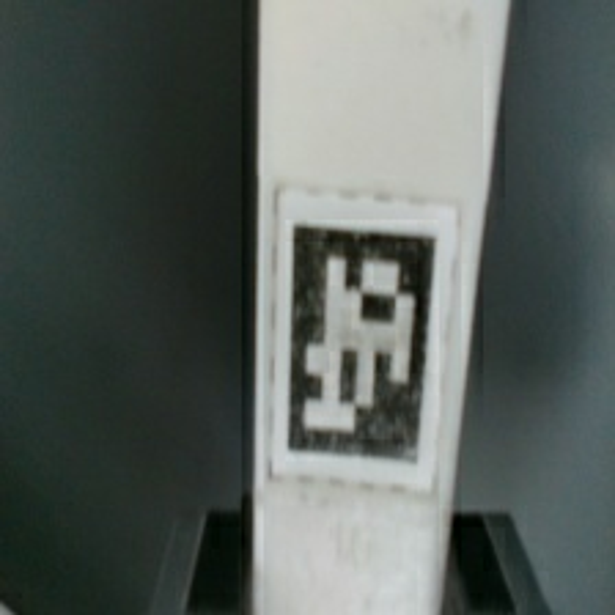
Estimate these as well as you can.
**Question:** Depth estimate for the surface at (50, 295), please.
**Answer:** 10.6 cm.

